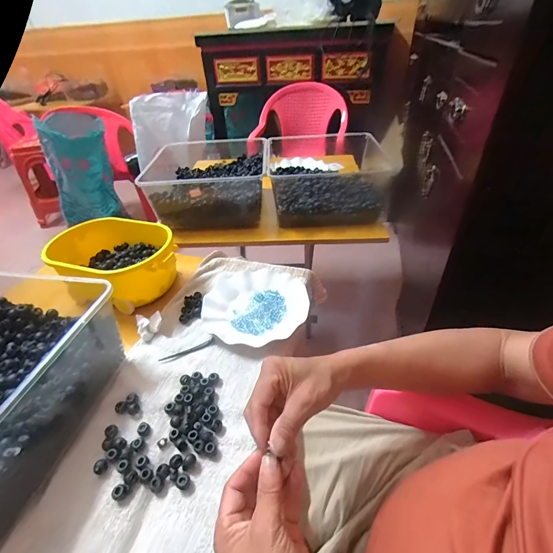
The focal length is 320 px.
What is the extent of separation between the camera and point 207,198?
2.516 feet

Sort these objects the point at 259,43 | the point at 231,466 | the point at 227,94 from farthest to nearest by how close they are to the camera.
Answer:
the point at 227,94
the point at 259,43
the point at 231,466

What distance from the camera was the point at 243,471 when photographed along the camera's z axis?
30.6 centimetres

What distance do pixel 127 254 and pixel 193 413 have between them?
36.1 centimetres

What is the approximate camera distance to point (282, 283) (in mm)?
602

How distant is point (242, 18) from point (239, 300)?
5.892ft

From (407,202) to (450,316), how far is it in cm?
94.2

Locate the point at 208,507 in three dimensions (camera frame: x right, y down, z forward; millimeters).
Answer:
(-74, 253, 349)

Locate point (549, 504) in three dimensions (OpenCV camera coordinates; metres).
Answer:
(0.186, 0.156, 0.218)

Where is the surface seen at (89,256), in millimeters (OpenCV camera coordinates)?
(-396, -43, 674)

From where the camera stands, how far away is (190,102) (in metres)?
1.57

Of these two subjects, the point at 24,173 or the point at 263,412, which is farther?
the point at 24,173

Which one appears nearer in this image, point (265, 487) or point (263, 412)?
point (265, 487)

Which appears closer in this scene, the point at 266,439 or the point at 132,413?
the point at 266,439

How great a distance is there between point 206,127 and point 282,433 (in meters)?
1.74

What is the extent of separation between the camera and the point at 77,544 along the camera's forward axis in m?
0.33

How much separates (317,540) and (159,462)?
0.737 feet

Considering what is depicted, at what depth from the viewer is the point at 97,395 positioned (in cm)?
44.0

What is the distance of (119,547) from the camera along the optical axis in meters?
0.33

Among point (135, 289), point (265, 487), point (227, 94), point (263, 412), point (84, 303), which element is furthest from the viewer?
point (227, 94)

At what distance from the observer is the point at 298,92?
1.64 meters

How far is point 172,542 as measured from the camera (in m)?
0.33

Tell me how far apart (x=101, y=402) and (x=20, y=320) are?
17.6 centimetres
